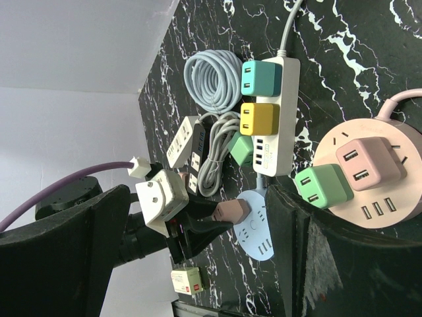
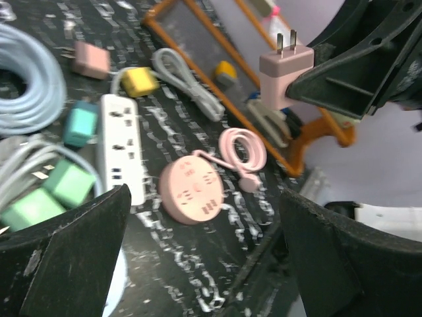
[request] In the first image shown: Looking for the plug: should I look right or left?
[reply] right
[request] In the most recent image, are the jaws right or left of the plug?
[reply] left
